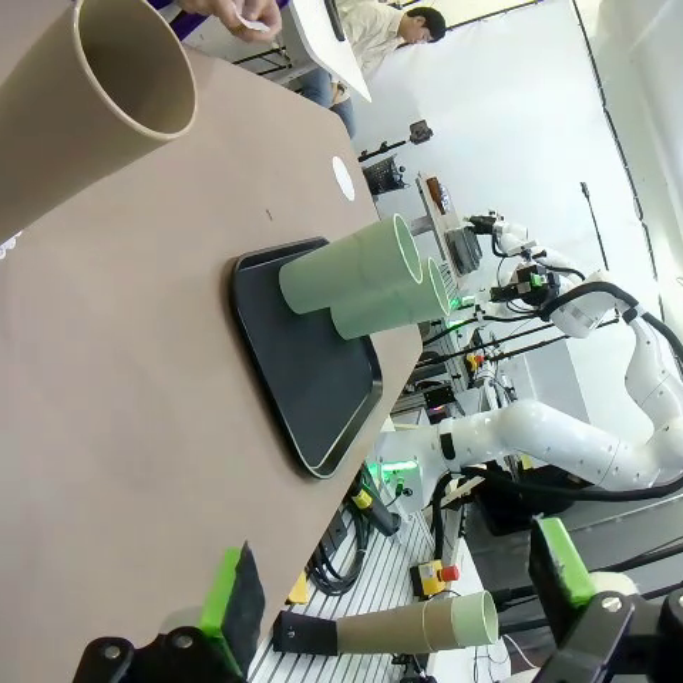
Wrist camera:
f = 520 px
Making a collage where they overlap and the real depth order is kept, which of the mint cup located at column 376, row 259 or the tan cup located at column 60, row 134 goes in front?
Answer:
The tan cup
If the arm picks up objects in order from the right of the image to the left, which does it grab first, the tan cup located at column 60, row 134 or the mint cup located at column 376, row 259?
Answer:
The mint cup
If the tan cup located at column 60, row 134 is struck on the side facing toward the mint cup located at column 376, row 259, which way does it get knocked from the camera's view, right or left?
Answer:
Left
